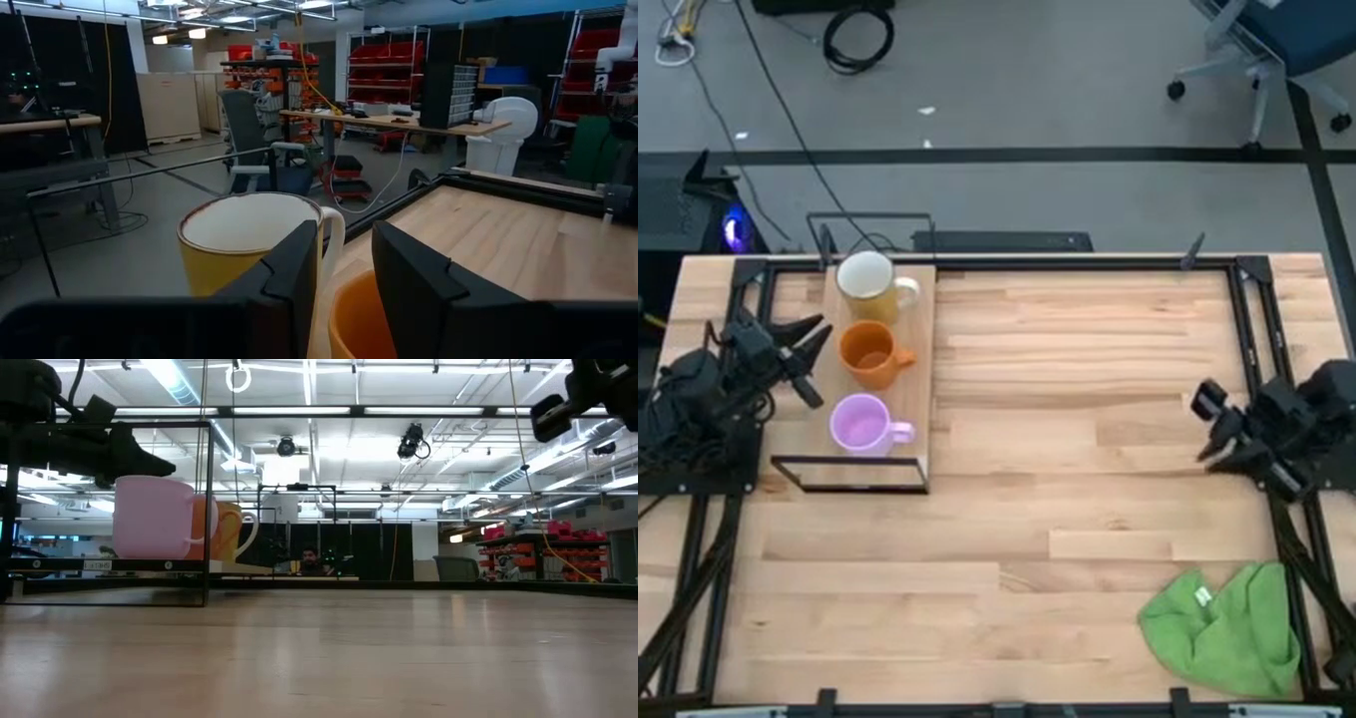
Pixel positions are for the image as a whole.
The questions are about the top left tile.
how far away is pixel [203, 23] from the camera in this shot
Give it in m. Pixel [203, 23] is at a depth of 4.877 m.
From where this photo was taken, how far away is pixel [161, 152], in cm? From where the picture was taken, pixel [161, 152] is about 431.0 cm away.
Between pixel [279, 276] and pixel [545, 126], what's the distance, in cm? Straight-line distance, pixel [279, 276] to pixel [545, 126]: 369.7 cm.
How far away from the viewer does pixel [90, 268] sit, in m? In this image, the depth of pixel [90, 268] is roughly 1.876 m.
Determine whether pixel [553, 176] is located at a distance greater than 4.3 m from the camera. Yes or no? No.
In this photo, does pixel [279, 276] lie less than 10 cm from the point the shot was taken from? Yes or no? Yes.
